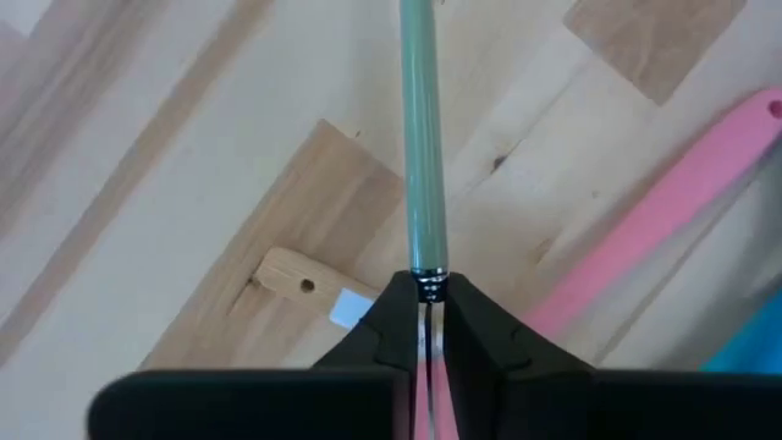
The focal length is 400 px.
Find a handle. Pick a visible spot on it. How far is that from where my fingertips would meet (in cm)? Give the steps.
Where the fingertips would meet: at (432, 292), depth: about 10.9 cm
Handle: at (737, 141), depth: about 13.1 cm
Ahead = object depth - fingertip depth = 13.1 - 10.9 = 2.2 cm
Right of the fingertips: about 10.4 cm
Down from the fingertips: about -4.6 cm
Straight-line distance = sqrt(ahead^2 + right^2 + down^2) = sqrt(2.2^2 + 10.4^2 + (-4.6)^2) = 11.6 cm
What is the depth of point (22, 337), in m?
0.134
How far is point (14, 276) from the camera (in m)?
0.132
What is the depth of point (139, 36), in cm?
12.5
